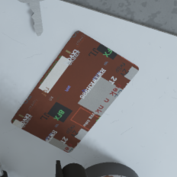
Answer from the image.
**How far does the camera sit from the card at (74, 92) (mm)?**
294mm

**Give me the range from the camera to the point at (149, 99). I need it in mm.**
306mm

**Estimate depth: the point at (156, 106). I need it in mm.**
310mm

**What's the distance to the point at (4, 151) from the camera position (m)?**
0.311m

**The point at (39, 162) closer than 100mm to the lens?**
No

